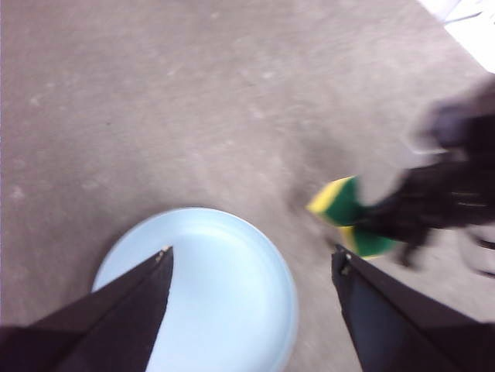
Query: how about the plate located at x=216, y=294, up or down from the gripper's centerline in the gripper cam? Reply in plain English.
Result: Go down to aim at the plate located at x=216, y=294.
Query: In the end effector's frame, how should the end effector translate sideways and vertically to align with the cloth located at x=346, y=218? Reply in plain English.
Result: The in-plane displacement from the gripper axis to the cloth located at x=346, y=218 amounts to 4.5 inches to the right and 4.5 inches down.
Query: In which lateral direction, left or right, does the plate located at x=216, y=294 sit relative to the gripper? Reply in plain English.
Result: Should be left.
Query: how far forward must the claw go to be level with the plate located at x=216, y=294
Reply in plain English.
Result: It's 7.7 inches.
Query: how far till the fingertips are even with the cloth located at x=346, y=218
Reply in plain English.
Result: Close to 10.7 inches.
